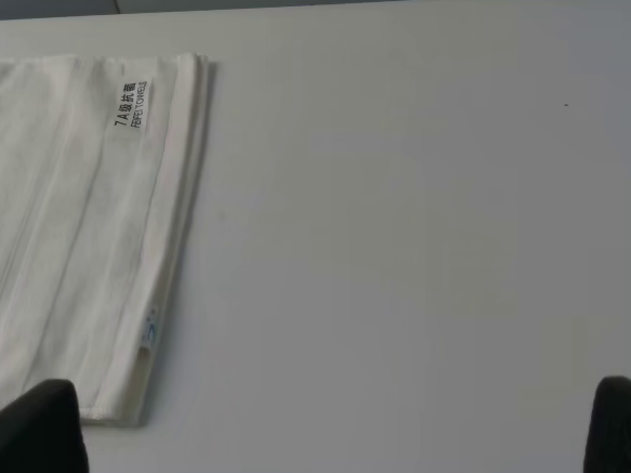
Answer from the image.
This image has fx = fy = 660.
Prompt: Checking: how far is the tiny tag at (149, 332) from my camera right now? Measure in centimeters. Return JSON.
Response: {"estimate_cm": 40.4}

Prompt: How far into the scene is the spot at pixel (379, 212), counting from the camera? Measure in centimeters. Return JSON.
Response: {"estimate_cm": 45.9}

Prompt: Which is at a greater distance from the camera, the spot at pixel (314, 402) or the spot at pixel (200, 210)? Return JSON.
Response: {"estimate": "spot at pixel (200, 210)"}

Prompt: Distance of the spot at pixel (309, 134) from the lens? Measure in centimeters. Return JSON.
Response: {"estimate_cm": 50.7}

